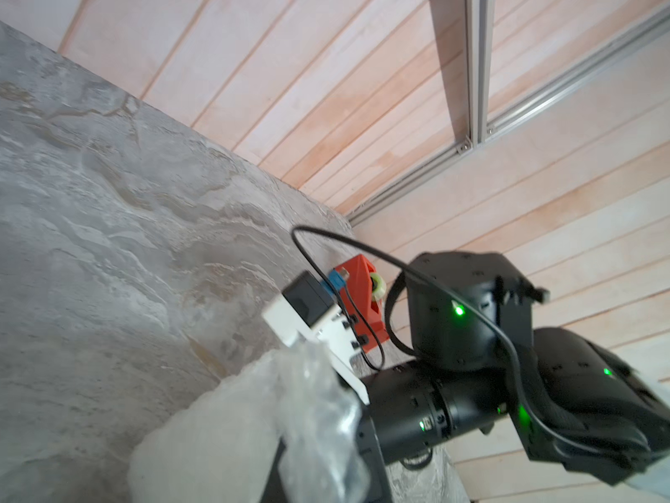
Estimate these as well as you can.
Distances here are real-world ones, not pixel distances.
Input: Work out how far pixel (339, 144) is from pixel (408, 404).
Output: 47.2 cm
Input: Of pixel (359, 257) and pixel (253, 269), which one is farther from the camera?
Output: pixel (359, 257)
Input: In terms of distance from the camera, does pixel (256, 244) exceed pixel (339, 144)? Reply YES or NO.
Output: NO
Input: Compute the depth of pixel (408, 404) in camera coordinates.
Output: 18.1 cm
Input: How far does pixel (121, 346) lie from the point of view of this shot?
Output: 17.5 cm
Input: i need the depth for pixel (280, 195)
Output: 49.5 cm
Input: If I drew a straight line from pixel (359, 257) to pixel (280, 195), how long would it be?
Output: 17.6 cm
